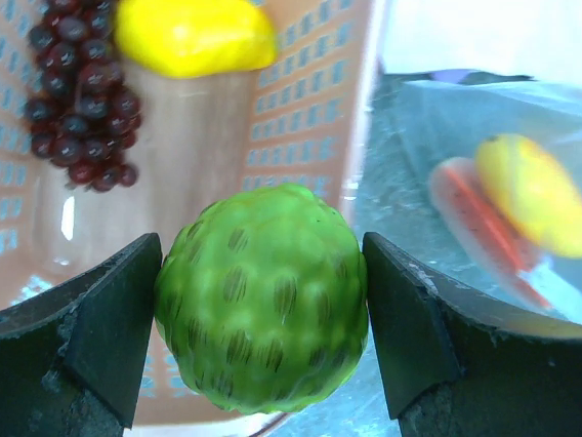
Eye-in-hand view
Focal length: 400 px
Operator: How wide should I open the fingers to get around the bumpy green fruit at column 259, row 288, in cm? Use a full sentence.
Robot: A grasp on the bumpy green fruit at column 259, row 288 requires a jaw opening of about 6.5 cm.
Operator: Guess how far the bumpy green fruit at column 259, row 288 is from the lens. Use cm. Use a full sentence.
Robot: The bumpy green fruit at column 259, row 288 has a depth from the camera of 10.6 cm.
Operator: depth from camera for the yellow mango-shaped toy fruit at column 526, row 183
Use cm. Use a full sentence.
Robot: Measured from the camera, the yellow mango-shaped toy fruit at column 526, row 183 is 32.4 cm away.
